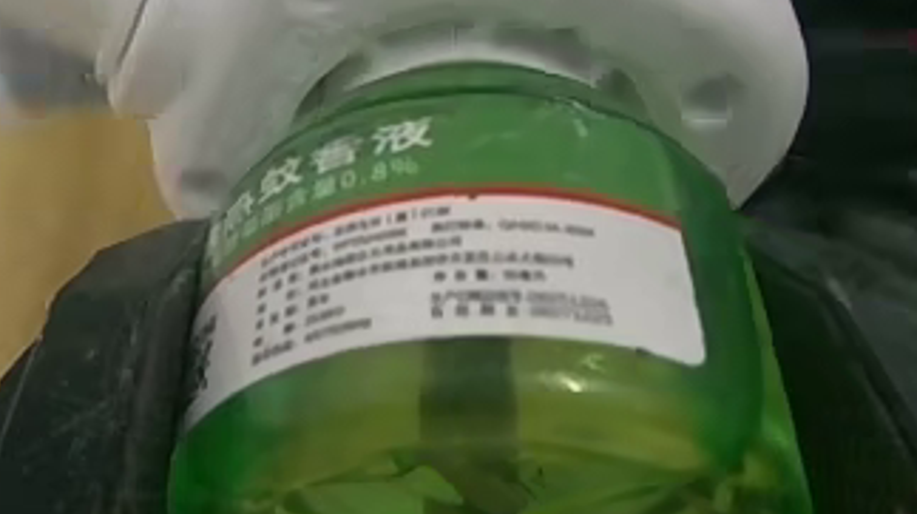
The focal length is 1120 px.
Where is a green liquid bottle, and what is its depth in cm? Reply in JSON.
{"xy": [486, 450], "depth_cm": 6.2}
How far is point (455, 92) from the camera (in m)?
0.076
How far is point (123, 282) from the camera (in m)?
0.078
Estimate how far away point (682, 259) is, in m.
0.071
